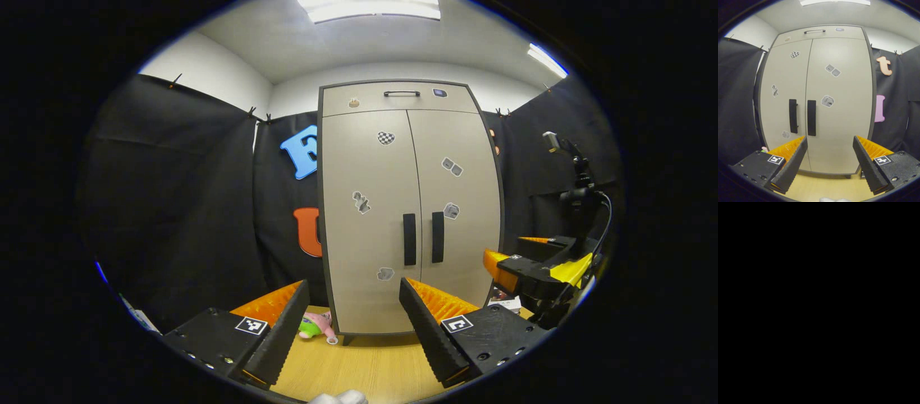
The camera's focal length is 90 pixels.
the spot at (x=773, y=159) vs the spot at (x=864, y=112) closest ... spot at (x=773, y=159)
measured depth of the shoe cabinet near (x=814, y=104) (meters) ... 0.30
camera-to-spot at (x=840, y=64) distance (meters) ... 0.31
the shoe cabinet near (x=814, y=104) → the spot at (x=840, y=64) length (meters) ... 0.19
